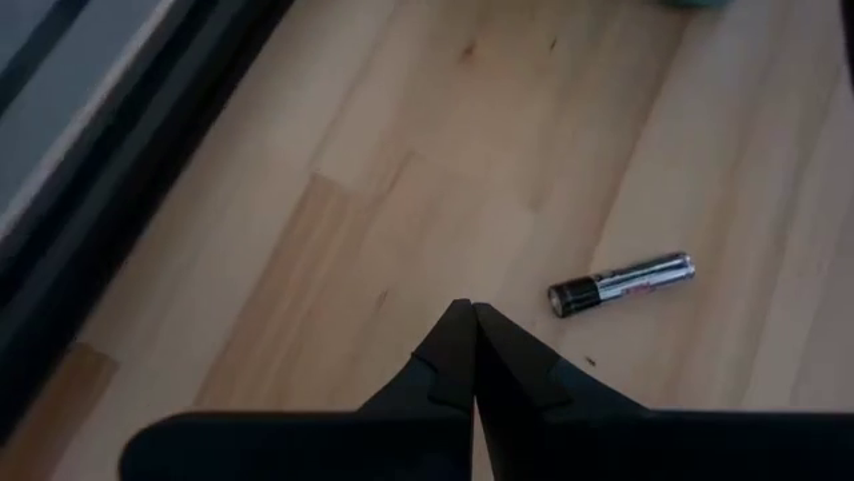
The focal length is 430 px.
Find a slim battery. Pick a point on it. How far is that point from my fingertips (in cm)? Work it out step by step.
Where the fingertips would meet: at (470, 321), depth ≈ 11.0 cm
Slim battery: at (623, 283), depth ≈ 12.8 cm
Ahead = object depth - fingertip depth = 12.8 - 11.0 = 1.8 cm
Right of the fingertips ≈ 4.8 cm
Down from the fingertips ≈ -0.8 cm
Distance = √(ahead² + right² + down²) = √(1.8² + 4.8² + (-0.8)²) = 5.2 cm
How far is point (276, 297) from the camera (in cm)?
12.7
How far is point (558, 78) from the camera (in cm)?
14.4
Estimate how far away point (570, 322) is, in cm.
12.8
